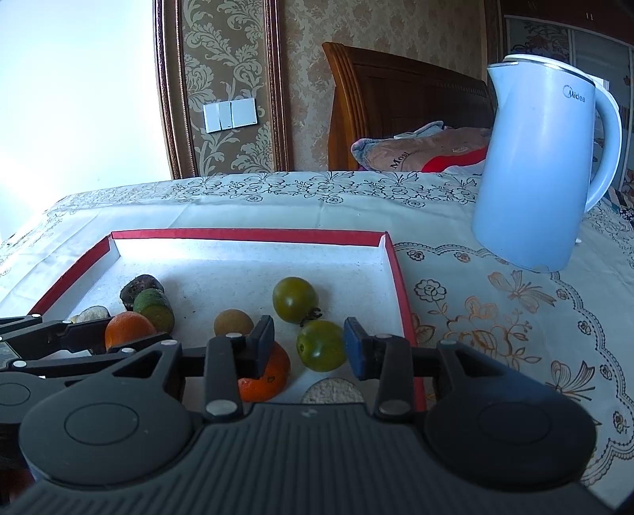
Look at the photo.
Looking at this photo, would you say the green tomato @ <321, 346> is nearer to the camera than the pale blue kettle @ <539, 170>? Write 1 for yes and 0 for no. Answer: 1
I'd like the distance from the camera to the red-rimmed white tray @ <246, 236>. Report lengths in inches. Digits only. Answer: 11
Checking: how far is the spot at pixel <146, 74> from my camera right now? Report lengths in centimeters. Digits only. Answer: 63
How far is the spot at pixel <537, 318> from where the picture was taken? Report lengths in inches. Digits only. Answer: 8
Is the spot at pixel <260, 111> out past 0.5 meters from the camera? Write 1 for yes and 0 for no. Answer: 1
